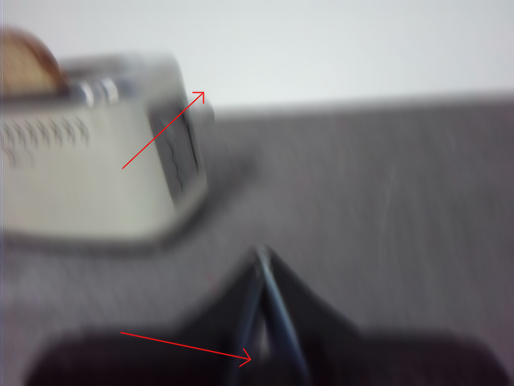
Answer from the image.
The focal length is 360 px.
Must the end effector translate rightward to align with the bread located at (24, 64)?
No.
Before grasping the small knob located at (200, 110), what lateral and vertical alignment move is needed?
Correction is 6.8 centimetres left and 1.2 centimetres up.
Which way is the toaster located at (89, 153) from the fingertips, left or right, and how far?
It comes to 16.1 centimetres left.
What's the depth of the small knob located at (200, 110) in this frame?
Looks like 39.0 centimetres.
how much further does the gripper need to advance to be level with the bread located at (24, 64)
Roughly 24.9 centimetres.
